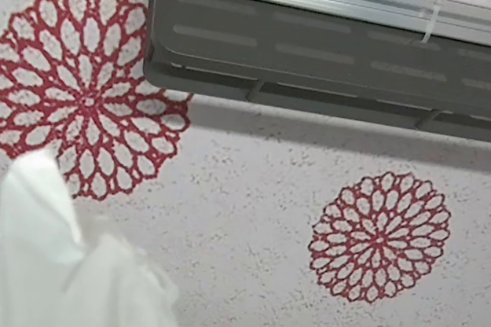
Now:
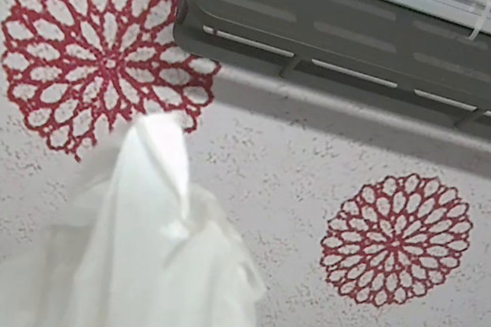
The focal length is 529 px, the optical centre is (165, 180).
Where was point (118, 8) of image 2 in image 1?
[91, 49]
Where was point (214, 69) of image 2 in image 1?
[188, 96]
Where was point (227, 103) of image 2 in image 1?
[203, 126]
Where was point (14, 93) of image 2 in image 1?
[0, 139]
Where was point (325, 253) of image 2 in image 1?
[314, 257]
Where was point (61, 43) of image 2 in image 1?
[40, 88]
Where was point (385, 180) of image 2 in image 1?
[362, 181]
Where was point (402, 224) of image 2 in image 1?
[383, 221]
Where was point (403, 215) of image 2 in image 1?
[383, 212]
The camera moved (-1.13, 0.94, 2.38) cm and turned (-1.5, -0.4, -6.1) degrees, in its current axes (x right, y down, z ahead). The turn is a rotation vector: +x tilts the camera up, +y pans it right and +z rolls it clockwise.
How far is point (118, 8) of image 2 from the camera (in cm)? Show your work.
In image 1: (91, 49)
Lens distortion: small, but non-square pixels can throw off triangulation
Depth by eye ~ 48.5 cm
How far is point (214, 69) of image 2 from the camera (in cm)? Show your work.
In image 1: (188, 96)
Lens distortion: small, but non-square pixels can throw off triangulation
Depth by eye ~ 51.2 cm
